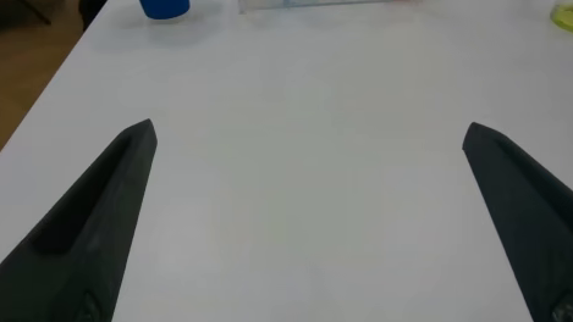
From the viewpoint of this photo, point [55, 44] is 199.2 centimetres away.
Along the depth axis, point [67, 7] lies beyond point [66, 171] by 198.9 centimetres.
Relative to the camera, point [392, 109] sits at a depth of 35.5 centimetres.
